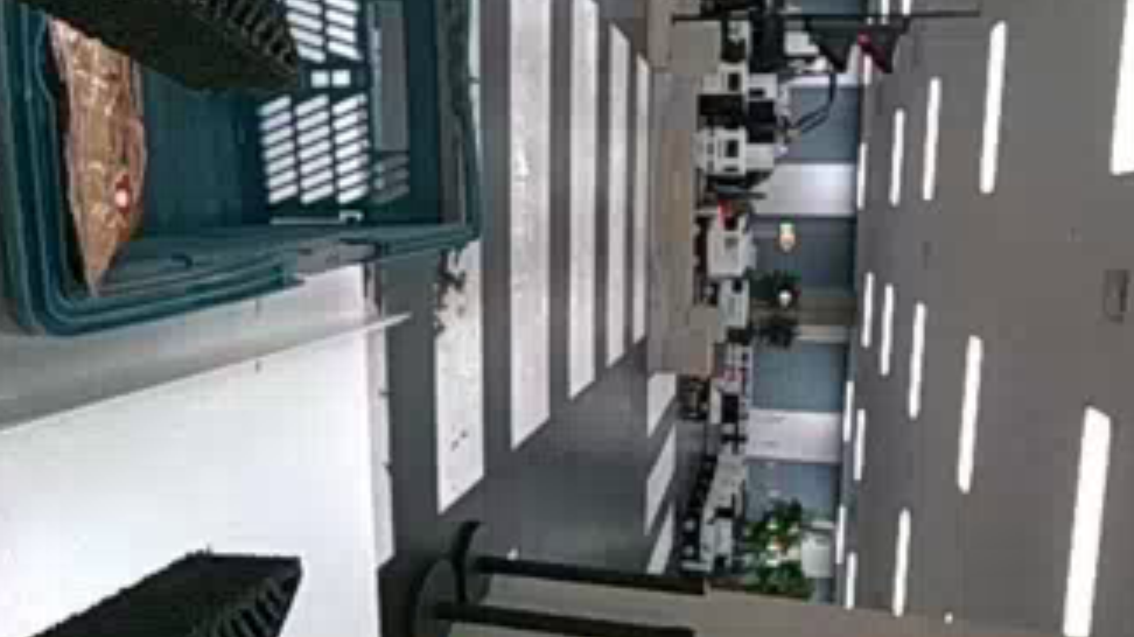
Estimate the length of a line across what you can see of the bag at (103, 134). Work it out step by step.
Actual size ≈ 6.0 cm
Opposite edges: (92, 39), (117, 254)
Apparent size = sqrt((117 - 92)^2 + (254 - 39)^2) = 216 px
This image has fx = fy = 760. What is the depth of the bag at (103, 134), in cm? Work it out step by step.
Distance from the camera = focal length * actual size / apparent size = 760 * 6.0 / 216 = 21.1 cm
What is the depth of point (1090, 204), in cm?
401.2
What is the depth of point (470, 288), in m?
2.80
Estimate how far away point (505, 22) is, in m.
3.00
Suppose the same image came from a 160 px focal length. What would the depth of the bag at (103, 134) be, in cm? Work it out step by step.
Distance from the camera = focal length * actual size / apparent size = 160 * 6.0 / 216 = 4.4 cm
